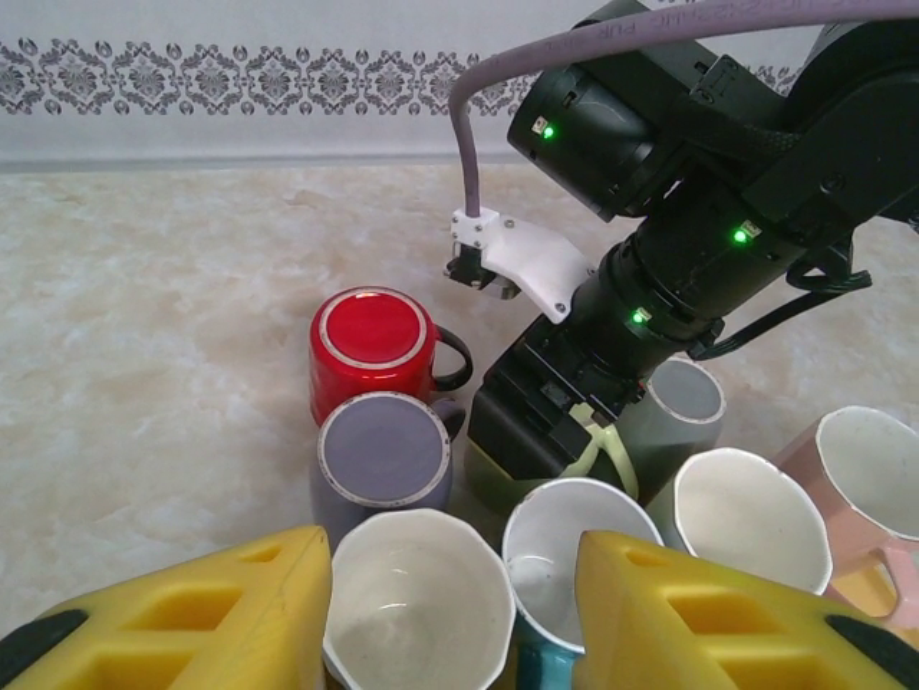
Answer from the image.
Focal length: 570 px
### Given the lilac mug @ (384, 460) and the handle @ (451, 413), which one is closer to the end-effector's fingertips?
lilac mug

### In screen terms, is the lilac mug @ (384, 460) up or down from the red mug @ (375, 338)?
down

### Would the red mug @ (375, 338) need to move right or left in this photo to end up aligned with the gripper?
right

